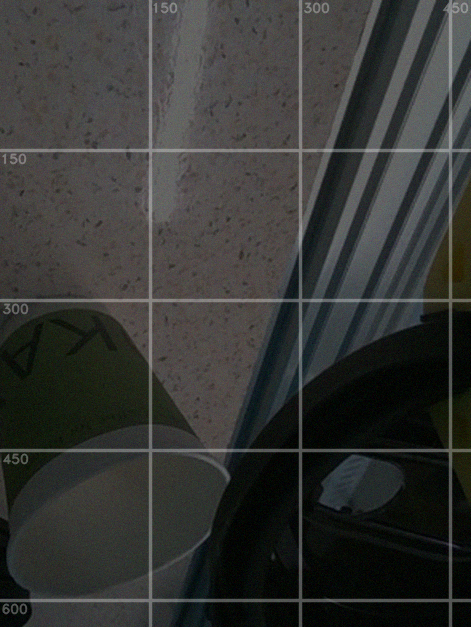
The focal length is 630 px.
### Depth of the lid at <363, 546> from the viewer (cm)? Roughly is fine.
approximately 13 centimetres

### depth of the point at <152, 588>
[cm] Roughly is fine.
approximately 52 centimetres

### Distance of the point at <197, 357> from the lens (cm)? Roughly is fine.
approximately 36 centimetres

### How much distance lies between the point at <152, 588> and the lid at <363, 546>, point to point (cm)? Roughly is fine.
approximately 45 centimetres

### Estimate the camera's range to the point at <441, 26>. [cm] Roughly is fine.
approximately 29 centimetres

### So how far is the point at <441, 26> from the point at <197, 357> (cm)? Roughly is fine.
approximately 20 centimetres

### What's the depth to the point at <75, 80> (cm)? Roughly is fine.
approximately 23 centimetres

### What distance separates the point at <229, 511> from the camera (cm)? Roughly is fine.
approximately 9 centimetres

